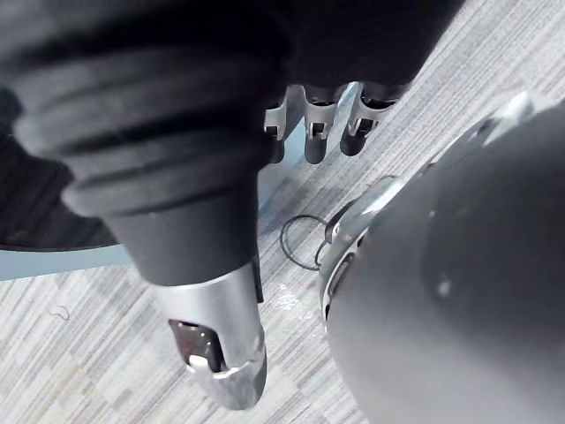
What is the distance between the camera and the spot at column 210, row 307 (cm)?

6.3

So how far away from us is the spot at column 115, row 176 in this picture (cm)?

4.9

I'd like to know the distance between the spot at column 115, row 176 and the spot at column 210, row 307. Measure in cm.

3.5

Tell me the distance from the viewpoint to the spot at column 470, row 230. Measure in cm.

7.6

am i right that the spot at column 68, row 380 is further from camera than the spot at column 504, row 336

Yes.

What depth does the camera see the spot at column 511, row 296 at (cm)?

6.1

I'd like the distance from the camera to the spot at column 332, row 35. Measure in cm.

6.6

